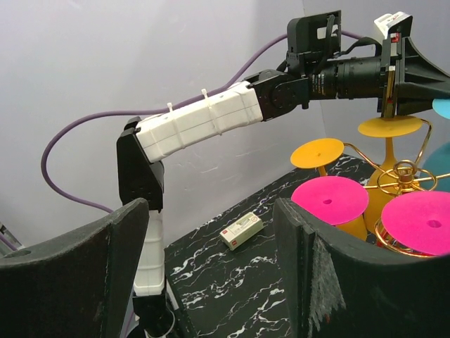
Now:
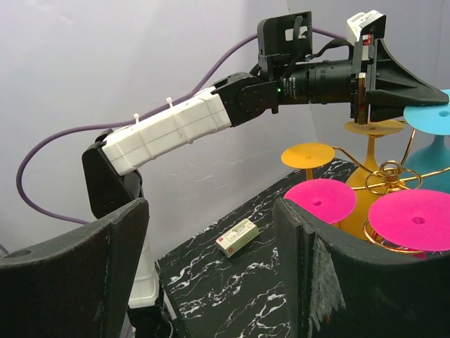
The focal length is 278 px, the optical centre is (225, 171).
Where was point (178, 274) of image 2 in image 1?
[181, 265]
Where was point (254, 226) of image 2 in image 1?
[258, 220]
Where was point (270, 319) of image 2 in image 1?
[272, 313]
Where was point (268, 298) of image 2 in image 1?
[270, 293]
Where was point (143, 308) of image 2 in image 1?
[150, 296]
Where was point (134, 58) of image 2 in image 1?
[143, 46]
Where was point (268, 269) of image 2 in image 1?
[271, 263]
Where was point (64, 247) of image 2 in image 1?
on the gripper
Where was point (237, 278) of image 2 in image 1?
[240, 271]
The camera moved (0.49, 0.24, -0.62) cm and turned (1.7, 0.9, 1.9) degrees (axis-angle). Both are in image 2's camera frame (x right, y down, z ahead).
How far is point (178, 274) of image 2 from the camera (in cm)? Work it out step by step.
Same point in image 1: (181, 265)
Lens distortion: small
Corrected for the turn = (181, 265) rotated by (-1.7, -0.9, -1.9) degrees = (179, 276)
Disparity in y = 276 - 274 = 2 px, too small to triangulate
Depth by eye ~ 75.7 cm
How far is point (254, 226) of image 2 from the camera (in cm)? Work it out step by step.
Same point in image 1: (258, 220)
Lens distortion: small
Corrected for the turn = (258, 220) rotated by (-1.7, -0.9, -1.9) degrees = (256, 227)
Disparity in x = 256 - 254 = 2 px, too small to triangulate
Depth by eye ~ 76.7 cm
